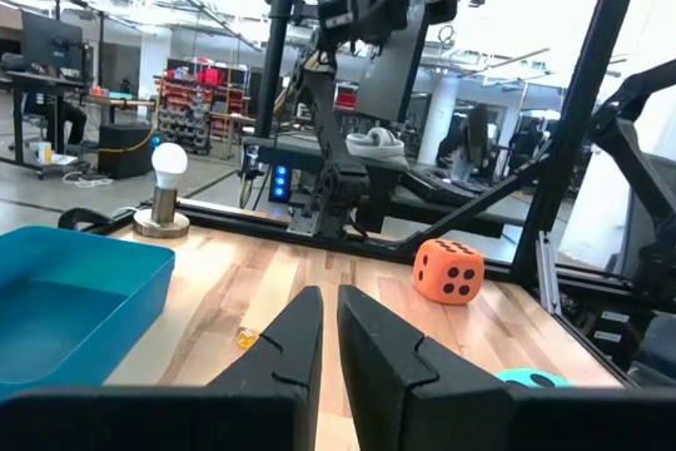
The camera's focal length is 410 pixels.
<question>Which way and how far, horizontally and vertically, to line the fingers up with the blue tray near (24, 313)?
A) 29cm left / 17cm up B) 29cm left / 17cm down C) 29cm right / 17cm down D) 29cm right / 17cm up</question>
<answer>B</answer>
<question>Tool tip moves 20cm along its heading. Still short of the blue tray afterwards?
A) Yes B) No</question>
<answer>A</answer>
